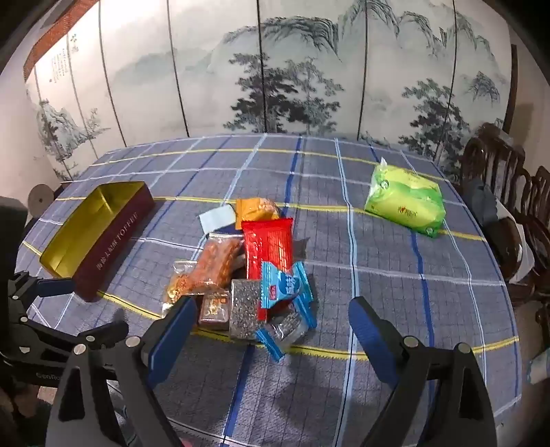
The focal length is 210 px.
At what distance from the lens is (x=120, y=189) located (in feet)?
1.173

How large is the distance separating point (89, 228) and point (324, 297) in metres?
0.462

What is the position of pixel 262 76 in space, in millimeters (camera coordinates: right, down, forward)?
(-38, -759, 780)

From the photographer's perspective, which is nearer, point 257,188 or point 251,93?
point 257,188

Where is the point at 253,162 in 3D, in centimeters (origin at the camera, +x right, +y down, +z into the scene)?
(-4.0, -17.0, 45.6)

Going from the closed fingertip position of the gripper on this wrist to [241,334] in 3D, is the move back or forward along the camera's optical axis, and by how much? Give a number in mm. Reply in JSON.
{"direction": "forward", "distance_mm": 47}

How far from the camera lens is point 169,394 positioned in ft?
0.486

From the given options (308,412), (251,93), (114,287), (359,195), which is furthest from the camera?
(251,93)

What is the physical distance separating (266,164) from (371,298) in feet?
1.139

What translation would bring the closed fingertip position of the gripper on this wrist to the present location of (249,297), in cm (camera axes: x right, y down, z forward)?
(-2.1, 1.9, 6.2)

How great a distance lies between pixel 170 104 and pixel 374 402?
4.585ft

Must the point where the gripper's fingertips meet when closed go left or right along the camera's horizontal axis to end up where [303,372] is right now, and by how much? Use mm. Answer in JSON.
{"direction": "right", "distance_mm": 29}

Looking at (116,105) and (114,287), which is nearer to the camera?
(114,287)

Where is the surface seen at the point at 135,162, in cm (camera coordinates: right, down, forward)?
(-42.1, -23.3, 52.8)

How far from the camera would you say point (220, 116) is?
97.7 cm

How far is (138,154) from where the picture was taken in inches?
22.91

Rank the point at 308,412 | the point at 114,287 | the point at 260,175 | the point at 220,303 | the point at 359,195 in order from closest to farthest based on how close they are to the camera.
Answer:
the point at 308,412
the point at 220,303
the point at 114,287
the point at 359,195
the point at 260,175

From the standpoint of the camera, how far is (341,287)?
9.20 inches

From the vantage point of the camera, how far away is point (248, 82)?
31.83 inches

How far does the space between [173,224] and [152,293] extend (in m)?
0.126

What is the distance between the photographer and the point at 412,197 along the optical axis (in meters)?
0.271

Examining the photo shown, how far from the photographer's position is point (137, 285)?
0.778 feet

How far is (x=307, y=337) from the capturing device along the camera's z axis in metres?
0.195

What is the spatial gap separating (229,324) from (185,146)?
0.571 metres

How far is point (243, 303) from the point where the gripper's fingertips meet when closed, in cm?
6.9

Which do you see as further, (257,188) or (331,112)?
(331,112)

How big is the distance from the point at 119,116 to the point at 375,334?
5.234ft
